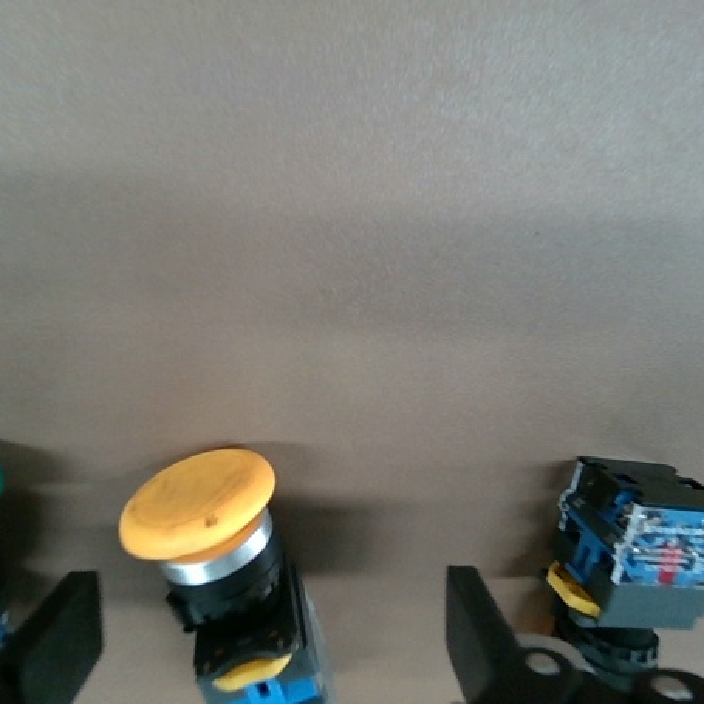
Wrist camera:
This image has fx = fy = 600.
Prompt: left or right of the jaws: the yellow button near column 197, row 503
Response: left

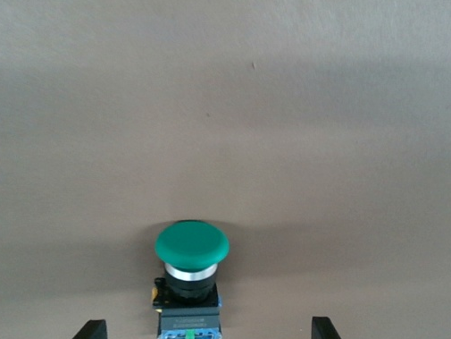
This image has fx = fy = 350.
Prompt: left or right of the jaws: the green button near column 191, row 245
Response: left

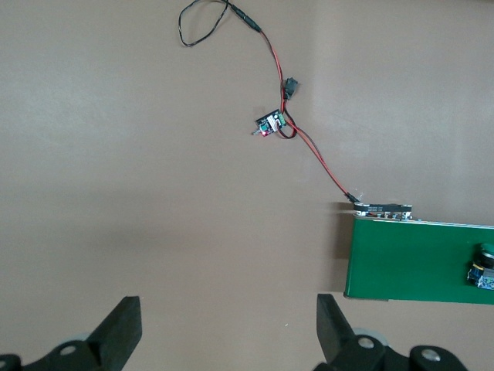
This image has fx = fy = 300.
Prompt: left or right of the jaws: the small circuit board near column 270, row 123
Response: right

